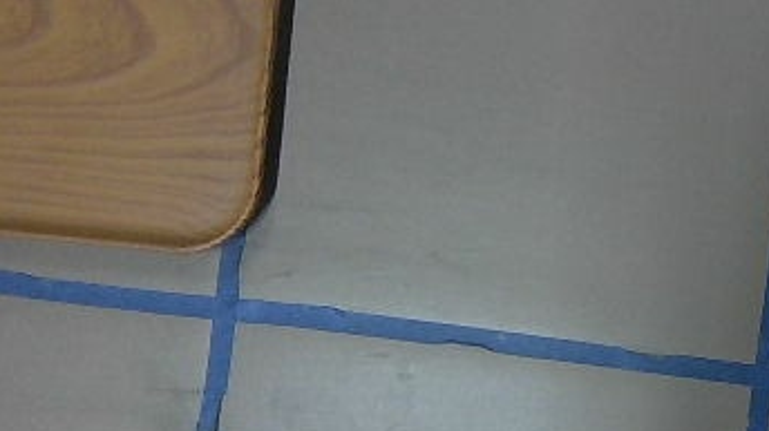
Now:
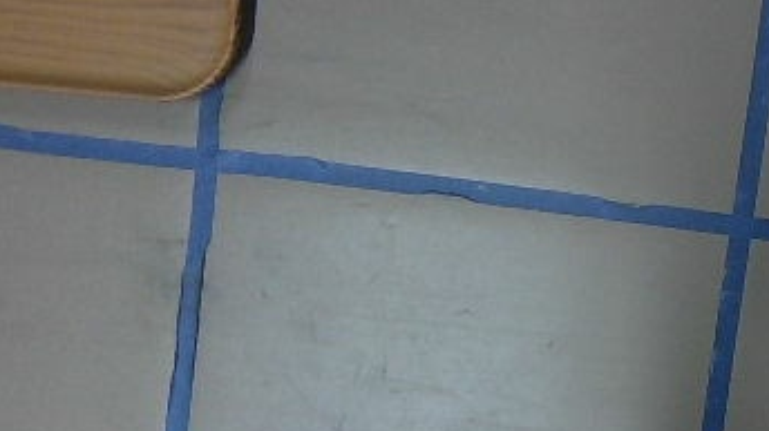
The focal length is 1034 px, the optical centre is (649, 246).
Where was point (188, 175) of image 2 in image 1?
[206, 324]
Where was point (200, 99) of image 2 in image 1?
[220, 249]
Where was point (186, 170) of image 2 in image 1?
[204, 320]
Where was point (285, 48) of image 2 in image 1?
[307, 197]
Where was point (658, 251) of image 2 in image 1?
[679, 402]
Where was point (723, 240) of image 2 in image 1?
[745, 390]
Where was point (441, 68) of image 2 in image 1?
[462, 217]
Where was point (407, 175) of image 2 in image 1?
[427, 325]
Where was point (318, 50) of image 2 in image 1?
[340, 200]
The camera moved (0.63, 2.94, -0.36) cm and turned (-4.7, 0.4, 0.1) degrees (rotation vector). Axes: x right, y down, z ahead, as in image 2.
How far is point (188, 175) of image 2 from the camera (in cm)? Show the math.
Match in image 1: (206, 324)
Lens distortion: small
With the camera's turn undone = (206, 324) rotated by (4.7, -0.4, -0.1) degrees = (199, 240)
Parallax in y = 240 - 175 = 65 px
Pixels from centre = 240 - 246 = -6 px
Depth = (focal length * move down - pixels from centre * move ahead) / parallax = (1034 * 2.94 - (-6) * (-0.36)) / 65 = (3039.96 - 2.16) / 65 = 3037.8 / 65 = 46.7 cm
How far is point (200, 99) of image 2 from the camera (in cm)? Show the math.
Match in image 1: (220, 249)
Lens distortion: small
With the camera's turn undone = (220, 249) rotated by (4.7, -0.4, -0.1) degrees = (210, 165)
Parallax in y = 165 - 99 = 66 px
Pixels from centre = 165 - 246 = -81 px
Depth = (focal length * move down - pixels from centre * move ahead) / parallax = (1034 * 2.94 - (-81) * (-0.36)) / 66 = (3039.96 - 29.16) / 66 = 3010.8 / 66 = 45.6 cm
